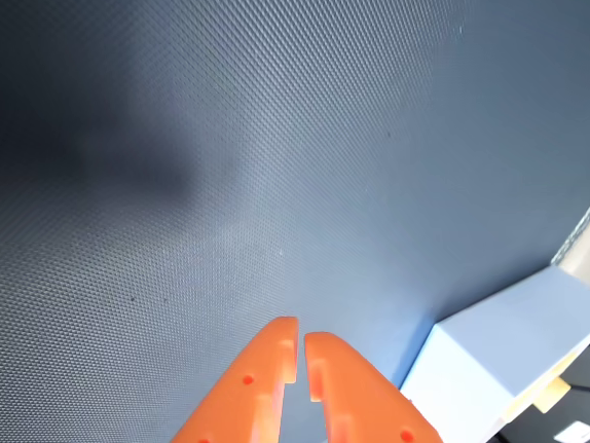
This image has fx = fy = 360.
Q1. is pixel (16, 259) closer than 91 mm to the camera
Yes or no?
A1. no

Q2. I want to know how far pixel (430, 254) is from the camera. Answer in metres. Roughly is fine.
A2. 0.28 m

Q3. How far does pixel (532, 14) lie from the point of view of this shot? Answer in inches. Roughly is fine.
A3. 7 in

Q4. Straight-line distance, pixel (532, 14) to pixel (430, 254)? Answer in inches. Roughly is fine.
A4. 6 in

